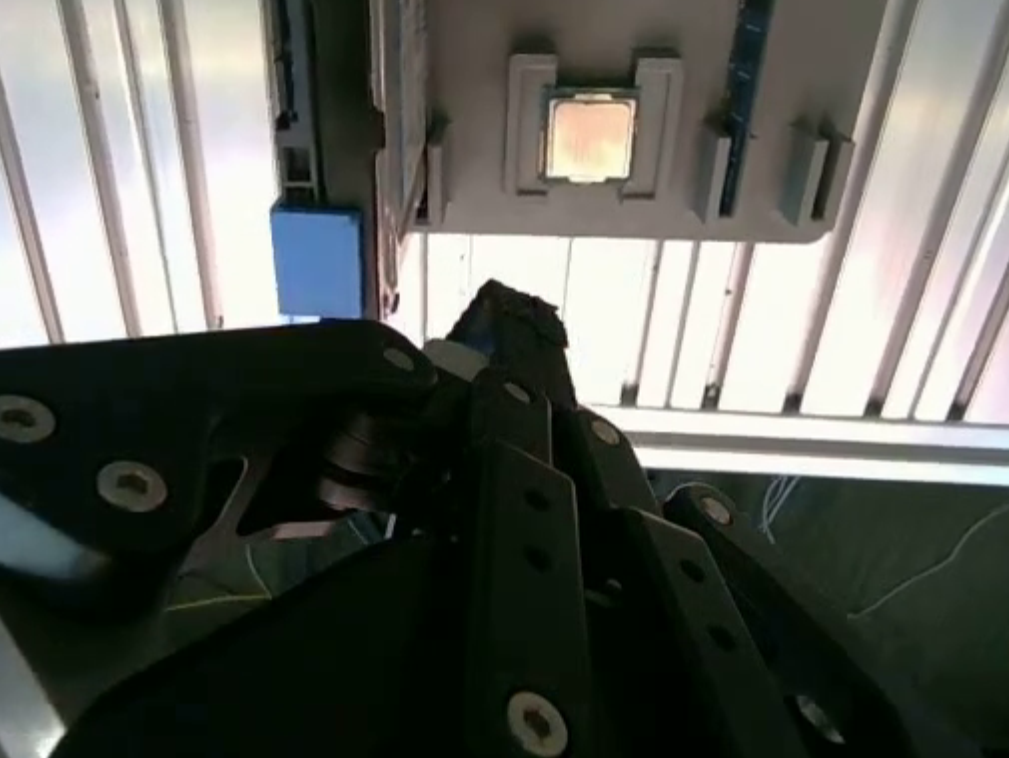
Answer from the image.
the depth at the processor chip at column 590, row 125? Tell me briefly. 29.9 centimetres from the camera.
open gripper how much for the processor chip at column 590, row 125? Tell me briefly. Roughly 3.3 centimetres.
